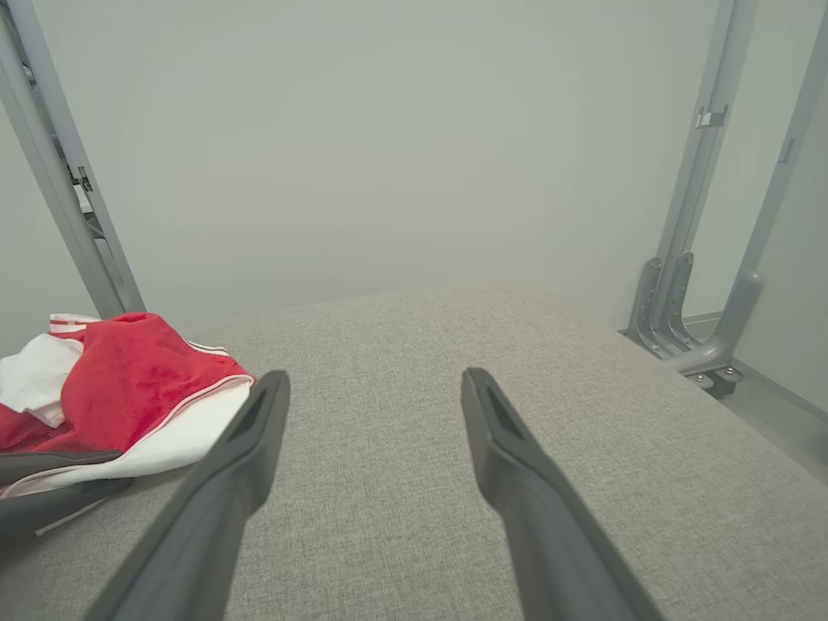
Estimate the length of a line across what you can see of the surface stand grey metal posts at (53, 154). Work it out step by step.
Real span ≈ 7.8 cm
Edge pixels: (29, 164), (82, 143)
Apparent span = √((82 - 29)² + (164 - 143)²) = 57 px
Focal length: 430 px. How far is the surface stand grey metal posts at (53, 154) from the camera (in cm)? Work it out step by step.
Depth = focal length × real span / apparent span = 430 × 7.8 / 57 = 58.8 cm
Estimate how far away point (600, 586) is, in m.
0.06
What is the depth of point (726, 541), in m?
0.20
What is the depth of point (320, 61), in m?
0.57
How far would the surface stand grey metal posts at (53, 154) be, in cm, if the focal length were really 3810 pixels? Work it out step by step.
Depth = focal length × real span / apparent span = 3810 × 7.8 / 57 = 521.4 cm
